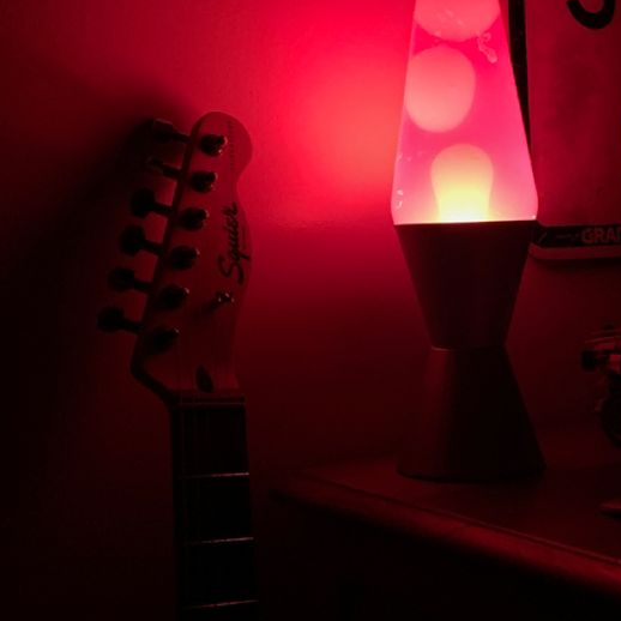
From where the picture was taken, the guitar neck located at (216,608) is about 0.995 meters away.
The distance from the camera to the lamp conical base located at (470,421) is 1.061 meters.
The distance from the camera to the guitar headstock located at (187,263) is 1.039 meters.
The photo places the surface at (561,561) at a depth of 0.898 meters.
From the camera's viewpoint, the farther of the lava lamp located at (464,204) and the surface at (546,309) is the surface at (546,309).
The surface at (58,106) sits 1.073 meters from the camera.
